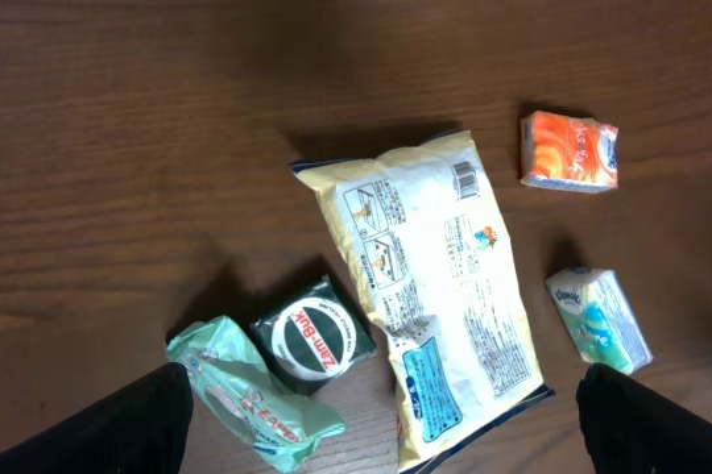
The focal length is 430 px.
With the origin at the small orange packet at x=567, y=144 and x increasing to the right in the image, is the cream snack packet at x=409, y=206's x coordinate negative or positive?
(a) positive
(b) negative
(b) negative
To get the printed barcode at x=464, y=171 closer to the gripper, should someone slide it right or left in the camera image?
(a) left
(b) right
(a) left
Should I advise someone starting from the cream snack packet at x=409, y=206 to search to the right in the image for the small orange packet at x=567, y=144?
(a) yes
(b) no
(a) yes
